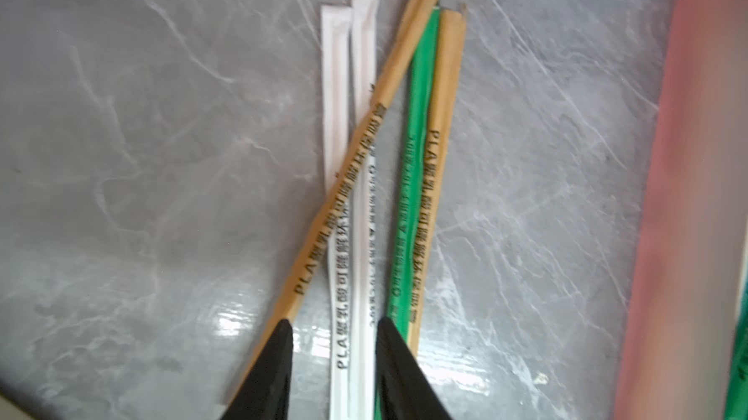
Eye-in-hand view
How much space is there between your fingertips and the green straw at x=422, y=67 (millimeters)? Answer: The green straw at x=422, y=67 is 118 mm away.
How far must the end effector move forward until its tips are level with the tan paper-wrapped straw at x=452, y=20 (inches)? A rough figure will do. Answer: Approx. 4 in.
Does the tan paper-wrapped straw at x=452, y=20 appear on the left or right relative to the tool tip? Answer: Going by the photo, right.
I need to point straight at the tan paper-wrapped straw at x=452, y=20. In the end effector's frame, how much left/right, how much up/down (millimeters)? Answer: It's 58 mm right and 89 mm up in the gripper's frame.
